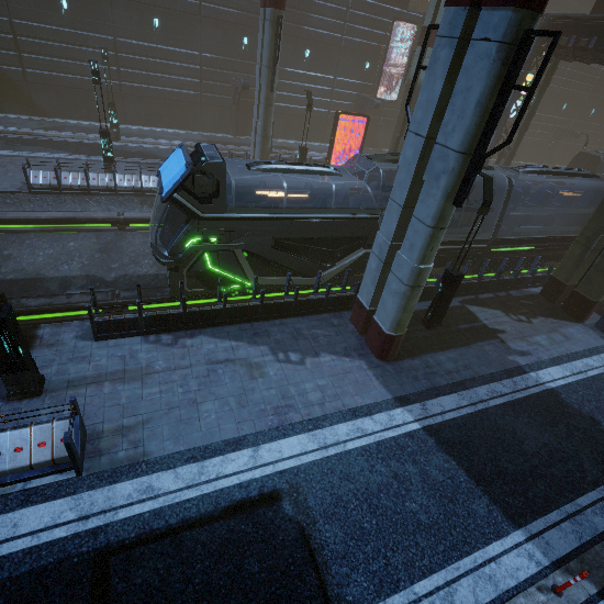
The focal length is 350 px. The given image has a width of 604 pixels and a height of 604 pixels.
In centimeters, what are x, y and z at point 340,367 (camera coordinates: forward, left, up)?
(1096, -123, -201)

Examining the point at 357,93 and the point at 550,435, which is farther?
the point at 357,93

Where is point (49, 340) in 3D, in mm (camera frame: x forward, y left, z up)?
(10107, 7002, -1063)

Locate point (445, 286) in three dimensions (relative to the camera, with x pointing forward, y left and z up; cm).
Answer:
(1202, -500, 57)

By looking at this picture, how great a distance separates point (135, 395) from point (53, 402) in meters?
1.77

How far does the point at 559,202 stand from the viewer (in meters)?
17.4

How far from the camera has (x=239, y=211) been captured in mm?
10958

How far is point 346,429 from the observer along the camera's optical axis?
9.23m

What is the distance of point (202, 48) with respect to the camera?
2744 cm

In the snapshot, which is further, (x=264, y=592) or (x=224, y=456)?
(x=224, y=456)

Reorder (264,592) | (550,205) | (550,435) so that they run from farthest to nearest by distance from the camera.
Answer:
(550,205), (550,435), (264,592)

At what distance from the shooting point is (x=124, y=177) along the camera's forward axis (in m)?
18.6

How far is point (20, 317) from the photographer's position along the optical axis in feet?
38.6

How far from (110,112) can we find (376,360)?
2515cm

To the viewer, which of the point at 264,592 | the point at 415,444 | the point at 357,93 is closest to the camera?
the point at 264,592

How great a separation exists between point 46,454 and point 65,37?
2969 cm

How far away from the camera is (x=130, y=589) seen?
6212mm

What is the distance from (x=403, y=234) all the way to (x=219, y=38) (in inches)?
1077

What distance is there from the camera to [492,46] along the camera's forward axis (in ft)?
21.1

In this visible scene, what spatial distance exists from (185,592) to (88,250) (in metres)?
14.0

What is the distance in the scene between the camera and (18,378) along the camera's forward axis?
8240 millimetres

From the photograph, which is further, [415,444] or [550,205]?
[550,205]

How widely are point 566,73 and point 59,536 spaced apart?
58.5m
